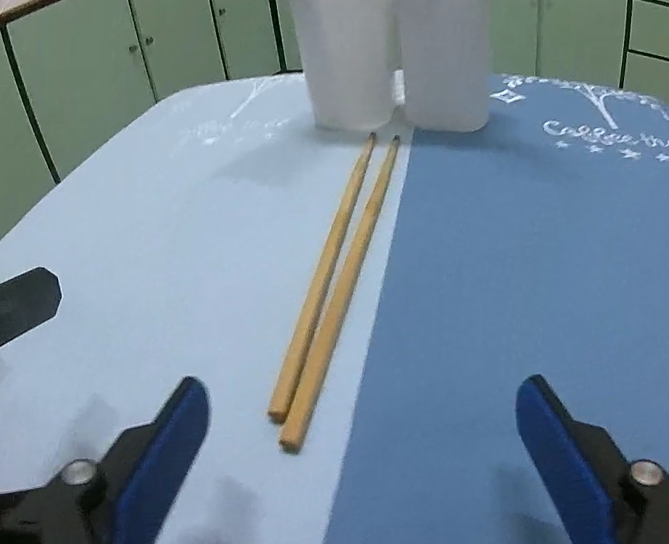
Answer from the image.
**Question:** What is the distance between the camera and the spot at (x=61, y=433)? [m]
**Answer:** approximately 0.160 metres

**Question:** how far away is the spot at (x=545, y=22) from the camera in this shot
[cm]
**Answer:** approximately 144.0 centimetres

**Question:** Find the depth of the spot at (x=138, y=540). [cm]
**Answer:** approximately 6.5 centimetres

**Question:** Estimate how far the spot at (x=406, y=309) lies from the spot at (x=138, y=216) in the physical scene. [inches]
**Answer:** approximately 7.9 inches

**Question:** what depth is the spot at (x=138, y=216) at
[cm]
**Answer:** approximately 28.7 centimetres

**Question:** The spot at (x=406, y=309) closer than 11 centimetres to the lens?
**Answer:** no

